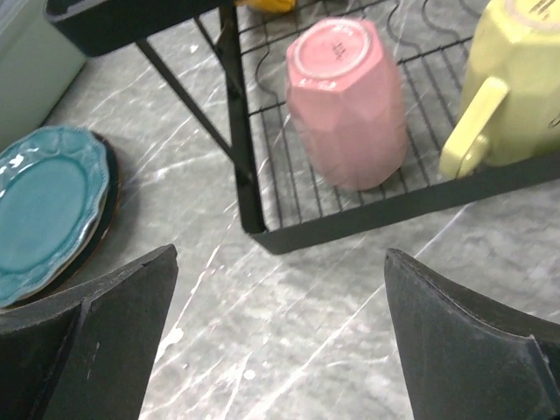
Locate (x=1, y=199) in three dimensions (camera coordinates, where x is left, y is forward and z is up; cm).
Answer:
(32.0, 44.2, 1.2)

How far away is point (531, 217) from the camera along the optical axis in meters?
0.280

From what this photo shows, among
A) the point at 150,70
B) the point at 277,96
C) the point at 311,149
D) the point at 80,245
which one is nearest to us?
the point at 311,149

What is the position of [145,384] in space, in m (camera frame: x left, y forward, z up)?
(0.043, 0.122, -0.055)

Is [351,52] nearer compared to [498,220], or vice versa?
[351,52]

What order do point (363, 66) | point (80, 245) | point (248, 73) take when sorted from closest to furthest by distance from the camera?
point (363, 66), point (80, 245), point (248, 73)

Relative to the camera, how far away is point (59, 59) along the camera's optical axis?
0.514m

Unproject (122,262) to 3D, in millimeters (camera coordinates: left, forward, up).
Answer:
(159, 391, -54)

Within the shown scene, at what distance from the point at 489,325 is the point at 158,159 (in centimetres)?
40.9

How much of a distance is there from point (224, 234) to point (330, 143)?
0.511 feet

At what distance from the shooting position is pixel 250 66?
443mm

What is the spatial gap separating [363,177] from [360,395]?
16.1cm

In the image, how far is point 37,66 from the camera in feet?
1.609

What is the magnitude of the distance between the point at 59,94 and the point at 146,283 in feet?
1.708

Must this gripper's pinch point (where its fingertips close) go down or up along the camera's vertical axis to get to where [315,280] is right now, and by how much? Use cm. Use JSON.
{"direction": "down", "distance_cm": 4.1}

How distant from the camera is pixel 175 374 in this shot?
325 millimetres

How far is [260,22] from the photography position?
46.3 cm

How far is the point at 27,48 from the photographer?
472mm

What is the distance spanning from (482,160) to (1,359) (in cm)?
28.9

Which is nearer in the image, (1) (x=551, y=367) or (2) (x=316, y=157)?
(1) (x=551, y=367)

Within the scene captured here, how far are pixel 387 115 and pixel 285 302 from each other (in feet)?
0.558

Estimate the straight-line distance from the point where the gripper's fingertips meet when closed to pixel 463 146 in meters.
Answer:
0.156

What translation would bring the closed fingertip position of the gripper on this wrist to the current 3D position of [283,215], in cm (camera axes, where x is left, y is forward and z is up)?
(-0.4, 20.2, 1.3)

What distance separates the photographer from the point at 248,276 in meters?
0.339

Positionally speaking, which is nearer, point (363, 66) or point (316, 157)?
point (363, 66)

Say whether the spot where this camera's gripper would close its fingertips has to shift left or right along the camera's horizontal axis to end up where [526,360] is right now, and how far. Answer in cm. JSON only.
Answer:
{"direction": "right", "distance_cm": 3.9}

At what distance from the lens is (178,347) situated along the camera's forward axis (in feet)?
1.095
